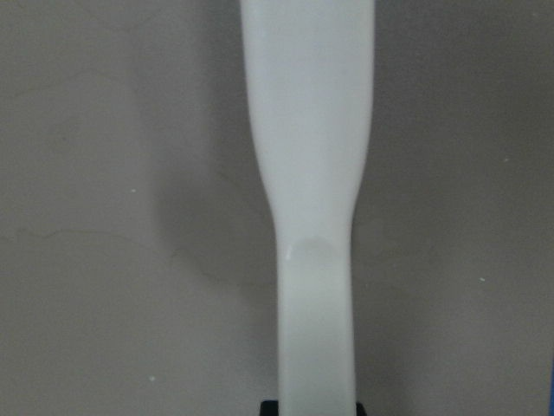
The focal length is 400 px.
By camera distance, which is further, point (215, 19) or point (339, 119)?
point (215, 19)

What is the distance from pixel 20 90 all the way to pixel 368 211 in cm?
17.8

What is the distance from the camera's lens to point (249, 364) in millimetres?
210

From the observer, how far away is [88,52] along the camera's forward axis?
18.6 cm

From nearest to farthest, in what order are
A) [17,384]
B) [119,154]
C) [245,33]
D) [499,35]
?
[245,33], [499,35], [119,154], [17,384]

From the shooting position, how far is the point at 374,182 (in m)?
0.188

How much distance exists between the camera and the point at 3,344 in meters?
0.222

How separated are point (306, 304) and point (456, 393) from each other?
0.462 ft

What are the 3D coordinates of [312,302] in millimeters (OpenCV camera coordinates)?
(10, 28, 116)

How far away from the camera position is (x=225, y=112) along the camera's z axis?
0.187 m

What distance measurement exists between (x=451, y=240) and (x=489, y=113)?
0.197 feet

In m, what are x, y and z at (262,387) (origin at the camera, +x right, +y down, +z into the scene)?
(-0.008, 0.096, 0.211)

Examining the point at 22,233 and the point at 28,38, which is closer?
the point at 28,38

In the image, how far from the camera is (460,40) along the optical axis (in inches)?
6.76

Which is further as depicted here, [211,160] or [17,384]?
[17,384]

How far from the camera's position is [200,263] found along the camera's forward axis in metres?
0.202

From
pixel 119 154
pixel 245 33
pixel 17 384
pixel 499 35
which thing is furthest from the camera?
pixel 17 384

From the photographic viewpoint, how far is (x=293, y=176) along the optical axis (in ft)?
0.385

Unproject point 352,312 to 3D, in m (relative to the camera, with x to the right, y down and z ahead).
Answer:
(0.038, 0.053, 0.202)

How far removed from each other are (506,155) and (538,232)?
0.040 meters

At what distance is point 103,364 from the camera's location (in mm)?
217

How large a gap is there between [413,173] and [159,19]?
0.136 m

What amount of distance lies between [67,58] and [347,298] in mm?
168
